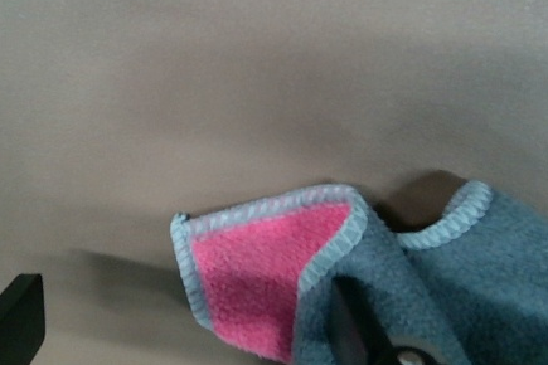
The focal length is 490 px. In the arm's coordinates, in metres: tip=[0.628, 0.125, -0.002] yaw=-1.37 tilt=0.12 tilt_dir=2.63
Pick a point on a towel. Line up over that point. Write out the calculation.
Towel: at (490, 285)
Going straight down, the gripper lands at: (191, 288)
Offset right in the image ≈ 0.089 m
Offset up in the image ≈ 0.013 m
Image right, in the arm's axes = (cos(yaw), sin(yaw)) = (cos(-1.37), sin(-1.37)) = (0.199, -0.980)
Image up, in the arm's axes = (-sin(yaw), cos(yaw)) = (0.980, 0.199)
Move = offset right × image right + offset up × image up = 0.089 × (0.199, -0.980) + 0.013 × (0.980, 0.199) = (0.030, -0.085) m
Goal = tip + move = (0.628, 0.125) + (0.030, -0.085) = (0.658, 0.040) m
Distance to move = √(0.030² + (-0.085)²) = 0.090 m
Lined up to begin with (within 0.02 m)? 0.090 ≥ 0.02, so no
